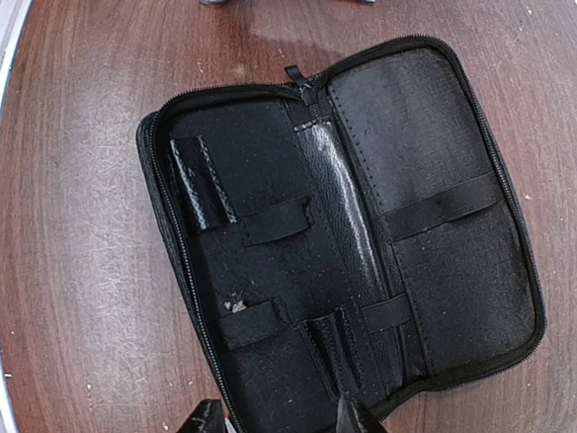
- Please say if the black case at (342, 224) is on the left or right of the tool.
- Right, no doubt.
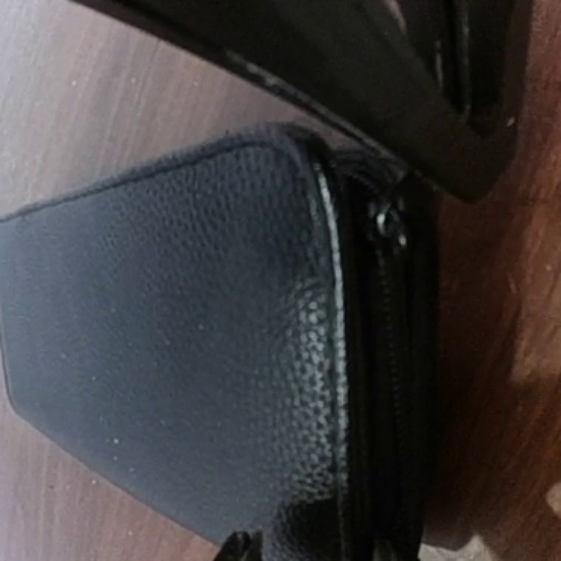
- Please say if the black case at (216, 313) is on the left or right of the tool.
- Left, no doubt.
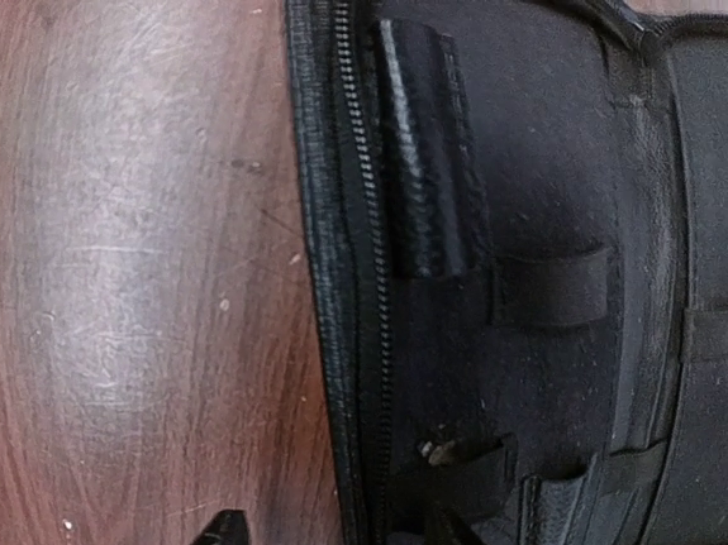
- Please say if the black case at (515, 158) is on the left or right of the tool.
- Right, no doubt.
